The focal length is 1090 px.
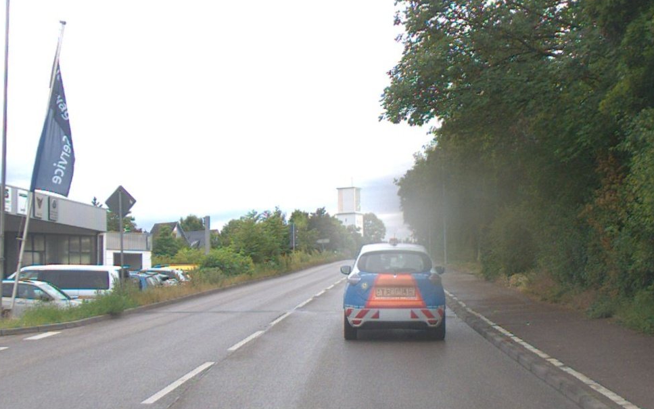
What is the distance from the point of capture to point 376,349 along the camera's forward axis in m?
16.8

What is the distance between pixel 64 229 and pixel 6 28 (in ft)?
146

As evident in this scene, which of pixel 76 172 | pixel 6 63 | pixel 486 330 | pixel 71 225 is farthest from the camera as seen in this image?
pixel 71 225

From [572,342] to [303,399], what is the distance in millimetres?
6035

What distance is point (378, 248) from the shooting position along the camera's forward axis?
17603mm

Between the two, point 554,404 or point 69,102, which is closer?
point 554,404

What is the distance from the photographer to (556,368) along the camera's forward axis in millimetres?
12577

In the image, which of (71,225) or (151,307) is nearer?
(151,307)

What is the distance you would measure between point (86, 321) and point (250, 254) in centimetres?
3700

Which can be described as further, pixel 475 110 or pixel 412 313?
pixel 475 110

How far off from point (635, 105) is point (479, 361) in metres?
3.99

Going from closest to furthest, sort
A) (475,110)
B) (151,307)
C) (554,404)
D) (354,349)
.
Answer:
(554,404) < (354,349) < (475,110) < (151,307)

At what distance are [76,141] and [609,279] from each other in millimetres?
12897

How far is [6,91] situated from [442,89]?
9.64 m

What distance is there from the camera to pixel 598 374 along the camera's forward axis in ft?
38.6

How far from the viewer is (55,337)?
61.9 ft

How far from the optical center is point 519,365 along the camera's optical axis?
46.3 ft

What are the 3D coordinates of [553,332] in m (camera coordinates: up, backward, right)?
(-1.98, -17.68, 3.70)

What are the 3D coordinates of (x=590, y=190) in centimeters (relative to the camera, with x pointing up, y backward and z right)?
(31, -2525, 613)

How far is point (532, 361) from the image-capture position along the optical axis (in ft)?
44.6

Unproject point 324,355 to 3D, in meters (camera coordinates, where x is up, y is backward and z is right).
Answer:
(-2.17, -16.49, -0.03)

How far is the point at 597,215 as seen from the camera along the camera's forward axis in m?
23.1

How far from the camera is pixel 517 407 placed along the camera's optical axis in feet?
34.0
